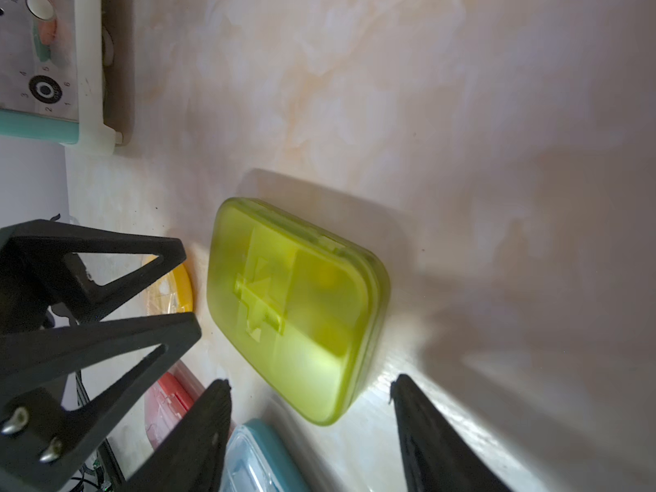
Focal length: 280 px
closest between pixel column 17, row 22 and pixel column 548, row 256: pixel column 548, row 256
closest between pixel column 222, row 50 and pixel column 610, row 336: pixel column 610, row 336
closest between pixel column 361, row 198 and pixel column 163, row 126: pixel column 361, row 198
